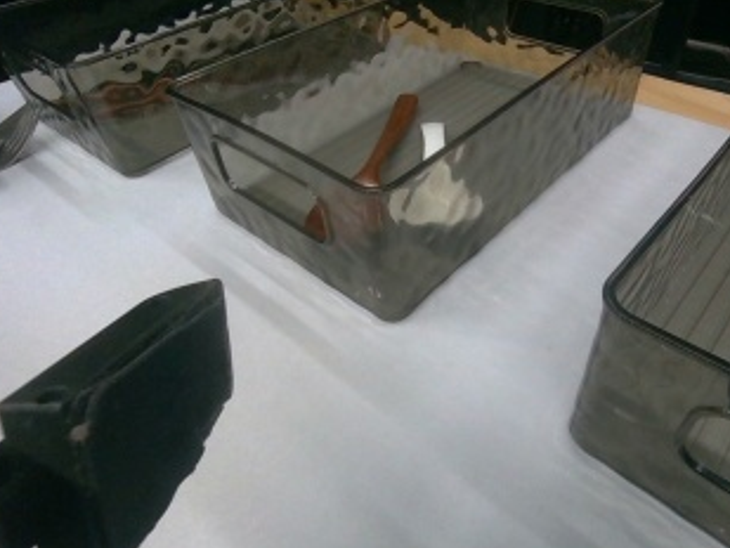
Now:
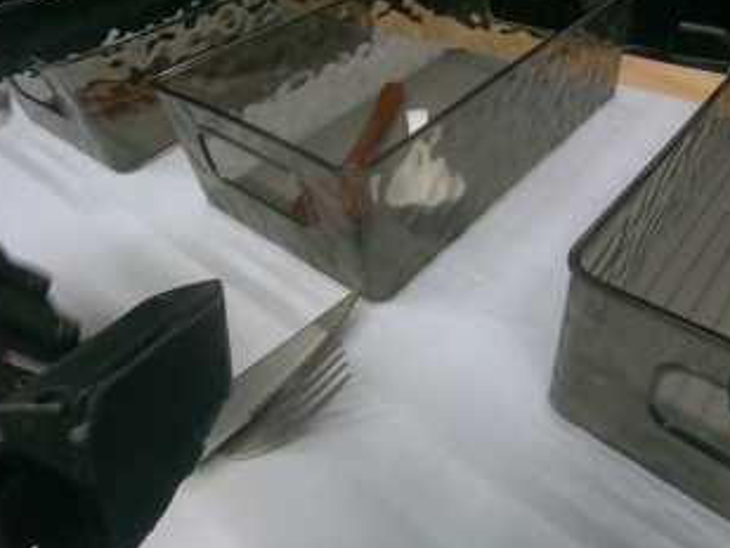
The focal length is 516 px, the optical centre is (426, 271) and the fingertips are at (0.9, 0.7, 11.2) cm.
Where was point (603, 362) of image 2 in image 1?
[632, 398]
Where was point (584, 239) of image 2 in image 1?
[619, 271]
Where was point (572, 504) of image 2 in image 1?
[590, 539]
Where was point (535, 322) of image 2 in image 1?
[553, 348]
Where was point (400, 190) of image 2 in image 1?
[420, 208]
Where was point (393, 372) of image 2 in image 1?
[405, 394]
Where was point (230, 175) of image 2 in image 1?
[241, 185]
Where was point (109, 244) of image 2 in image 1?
[116, 251]
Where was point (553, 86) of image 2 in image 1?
[574, 105]
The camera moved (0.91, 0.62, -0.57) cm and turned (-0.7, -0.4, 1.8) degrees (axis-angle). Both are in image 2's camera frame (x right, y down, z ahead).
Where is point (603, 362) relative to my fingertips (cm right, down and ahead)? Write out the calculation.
Match in image 1: (632, 398)
Lens distortion: small
With the camera's turn undone = (632, 398) rotated by (0.7, 0.4, -1.8) degrees = (639, 385)
Disparity in x = 639 - 603 = 36 px
Pixels from centre = 639 - 426 = 213 px
Depth = (focal length · move right - pixels from centre · move ahead) / disparity = (516 · 0.91 - 213 · (-0.57)) / 36 = (469.56 - (-121.41)) / 36 = 590.97 / 36 = 16.4 cm
Right of the camera = (x - centre x) · depth / focal length = (603 - 426) · 16.4 / 516 = 5.6 cm
Down from the camera = (y - centre y) · depth / focal length = (362 - 271) · 16.4 / 516 = 2.9 cm
From the fingertips = (right, down, depth) - fingertips = (5.6, 2.9, 16.4) - (0.9, 0.7, 11.2) = (4.7, 2.2, 5.2) cm
Would the fingertips close on that exact spot? no
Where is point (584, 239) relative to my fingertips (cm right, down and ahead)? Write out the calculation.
Match in image 1: (619, 271)
Lens distortion: small
With the camera's turn undone = (619, 271) rotated by (0.7, 0.4, -1.8) degrees = (623, 259)
Disparity in x = 623 - 584 = 39 px
Pixels from centre = 623 - 426 = 197 px
Depth = (focal length · move right - pixels from centre · move ahead) / disparity = (516 · 0.91 - 197 · (-0.57)) / 39 = (469.56 - (-112.29)) / 39 = 581.85 / 39 = 14.9 cm
Right of the camera = (x - centre x) · depth / focal length = (584 - 426) · 14.9 / 516 = 4.6 cm
Down from the camera = (y - centre y) · depth / focal length = (239 - 271) · 14.9 / 516 = -0.9 cm
From the fingertips = (right, down, depth) - fingertips = (4.6, -0.9, 14.9) - (0.9, 0.7, 11.2) = (3.7, -1.6, 3.7) cm
Would the fingertips close on that exact spot? no
